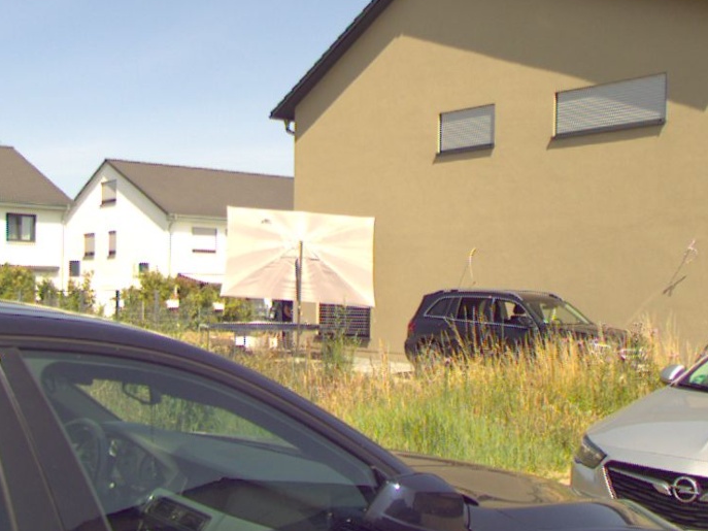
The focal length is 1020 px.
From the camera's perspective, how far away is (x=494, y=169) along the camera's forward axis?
2146 cm

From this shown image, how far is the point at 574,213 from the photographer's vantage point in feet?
65.8

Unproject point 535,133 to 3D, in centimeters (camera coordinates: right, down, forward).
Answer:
(348, -247, 2075)

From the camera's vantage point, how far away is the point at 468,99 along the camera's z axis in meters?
22.0

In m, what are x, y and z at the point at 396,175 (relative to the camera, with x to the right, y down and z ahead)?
(0.89, -1.95, 23.52)

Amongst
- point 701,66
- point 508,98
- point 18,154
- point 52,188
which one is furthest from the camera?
point 18,154

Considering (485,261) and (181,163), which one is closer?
(485,261)

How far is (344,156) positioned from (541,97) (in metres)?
5.67

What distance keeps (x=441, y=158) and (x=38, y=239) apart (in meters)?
29.9

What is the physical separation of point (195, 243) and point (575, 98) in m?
35.4

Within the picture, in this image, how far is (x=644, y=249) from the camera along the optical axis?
1900cm

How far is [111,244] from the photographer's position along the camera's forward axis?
5652 cm

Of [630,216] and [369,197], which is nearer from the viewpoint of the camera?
[630,216]

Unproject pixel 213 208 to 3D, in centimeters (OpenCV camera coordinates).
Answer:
(-756, -291, 5407)

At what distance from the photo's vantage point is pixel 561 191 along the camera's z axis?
2029 cm

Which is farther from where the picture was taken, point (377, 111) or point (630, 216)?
point (377, 111)

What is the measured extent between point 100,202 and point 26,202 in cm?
1134

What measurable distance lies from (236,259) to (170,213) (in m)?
30.8

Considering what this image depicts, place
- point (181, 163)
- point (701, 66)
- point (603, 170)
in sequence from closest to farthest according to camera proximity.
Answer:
point (701, 66) < point (603, 170) < point (181, 163)

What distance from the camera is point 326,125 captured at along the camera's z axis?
25284 mm

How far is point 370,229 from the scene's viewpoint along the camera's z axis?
22743 millimetres

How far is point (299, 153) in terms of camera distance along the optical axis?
2599 cm

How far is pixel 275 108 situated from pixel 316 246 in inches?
218
